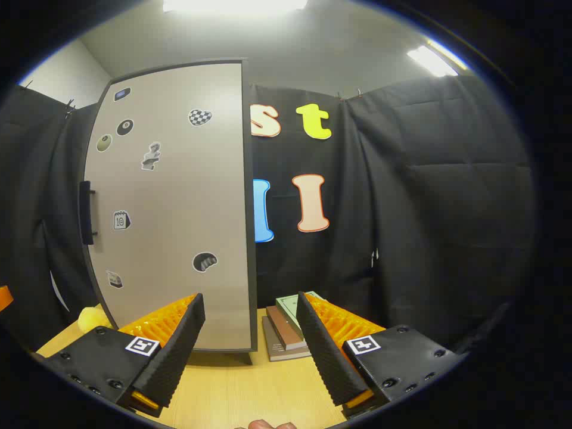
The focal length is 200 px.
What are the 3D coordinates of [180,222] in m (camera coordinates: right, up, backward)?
(-0.189, -0.016, -0.307)

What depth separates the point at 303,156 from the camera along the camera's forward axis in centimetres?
109.7

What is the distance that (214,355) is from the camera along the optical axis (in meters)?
0.419

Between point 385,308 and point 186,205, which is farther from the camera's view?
point 385,308

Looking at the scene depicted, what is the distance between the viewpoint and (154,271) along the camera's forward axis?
0.291 meters

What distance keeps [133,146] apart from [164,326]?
381mm

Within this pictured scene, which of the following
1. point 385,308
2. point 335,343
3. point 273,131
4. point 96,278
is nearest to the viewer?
point 335,343

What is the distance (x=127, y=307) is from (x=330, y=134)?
1.321 m

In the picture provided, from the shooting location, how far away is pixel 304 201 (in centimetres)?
106.5

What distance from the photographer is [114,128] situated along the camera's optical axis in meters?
0.247

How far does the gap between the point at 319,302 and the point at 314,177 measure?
100.4 cm

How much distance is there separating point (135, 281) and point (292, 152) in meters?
1.045

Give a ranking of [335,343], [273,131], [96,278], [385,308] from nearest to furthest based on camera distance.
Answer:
[335,343], [96,278], [385,308], [273,131]

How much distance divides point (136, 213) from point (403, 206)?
96.7cm

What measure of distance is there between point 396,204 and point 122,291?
1048 millimetres

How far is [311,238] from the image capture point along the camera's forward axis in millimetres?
1118

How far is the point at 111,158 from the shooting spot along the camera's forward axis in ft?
0.824

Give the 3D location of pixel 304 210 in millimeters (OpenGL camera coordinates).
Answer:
(106, 28, -1066)

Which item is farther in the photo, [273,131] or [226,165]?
[273,131]

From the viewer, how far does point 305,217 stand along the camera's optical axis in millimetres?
1067

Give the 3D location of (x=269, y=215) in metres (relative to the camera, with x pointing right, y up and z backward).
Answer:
(-0.090, -0.009, -1.051)

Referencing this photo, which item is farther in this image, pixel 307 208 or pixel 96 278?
pixel 307 208

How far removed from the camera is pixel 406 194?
756 millimetres
